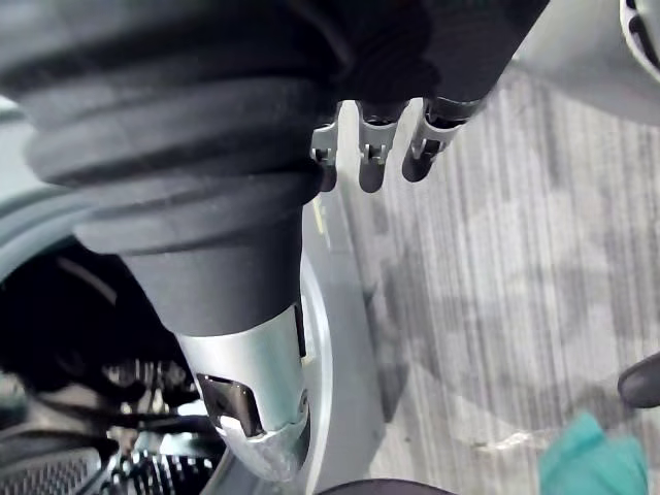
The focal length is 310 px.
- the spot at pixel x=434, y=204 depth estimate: 566 millimeters
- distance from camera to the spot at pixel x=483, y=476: 566 millimeters
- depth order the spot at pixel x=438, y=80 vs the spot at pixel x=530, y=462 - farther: The spot at pixel x=530, y=462
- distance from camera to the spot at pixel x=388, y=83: 79 millimeters
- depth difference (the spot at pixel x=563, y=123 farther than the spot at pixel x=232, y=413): 407 millimeters
